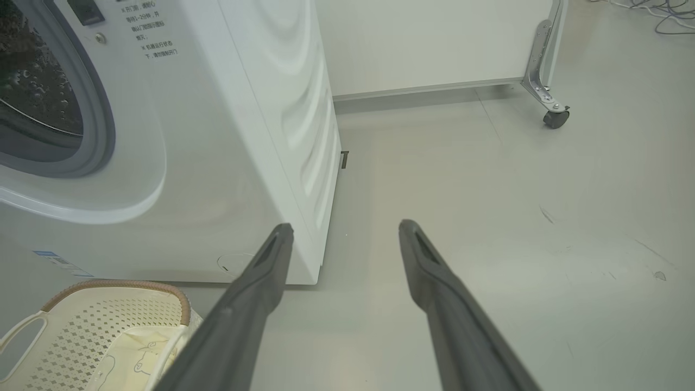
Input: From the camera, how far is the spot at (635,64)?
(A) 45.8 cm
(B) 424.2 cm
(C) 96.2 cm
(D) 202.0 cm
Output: C
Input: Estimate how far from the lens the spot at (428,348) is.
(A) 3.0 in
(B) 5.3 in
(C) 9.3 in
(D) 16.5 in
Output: D
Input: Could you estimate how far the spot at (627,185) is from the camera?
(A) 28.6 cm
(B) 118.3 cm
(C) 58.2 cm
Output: C
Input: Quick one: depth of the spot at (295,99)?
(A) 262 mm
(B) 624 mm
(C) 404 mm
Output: C
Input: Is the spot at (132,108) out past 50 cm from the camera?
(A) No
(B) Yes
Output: A
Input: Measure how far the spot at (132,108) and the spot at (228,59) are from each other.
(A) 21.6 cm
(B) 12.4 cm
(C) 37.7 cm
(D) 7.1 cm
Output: B
